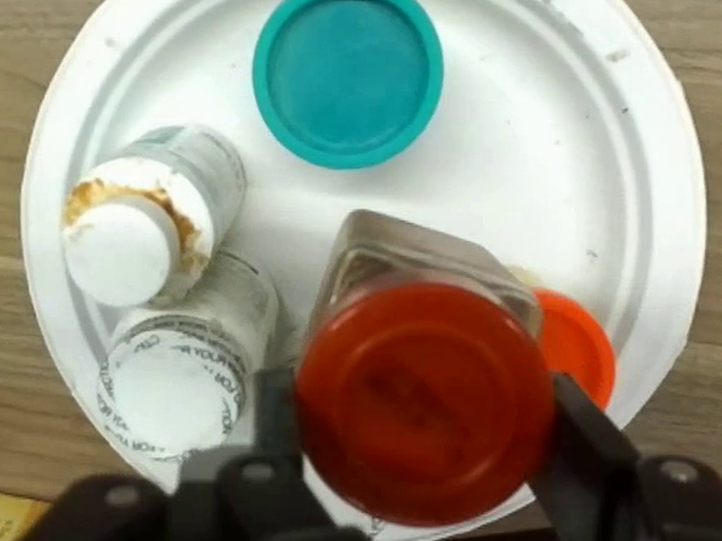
distance from the plate located at (566,168) to the surface at (363,33):
9.5 centimeters
lens-to-surface at (636,51) distance:
27.4 centimeters
the plate located at (566,168) or the surface at (363,33) farther away:
the plate located at (566,168)
the surface at (227,319) camera depth:
24.9 centimeters
3D dist the surface at (630,516) to the surface at (428,292):
4.6 centimeters
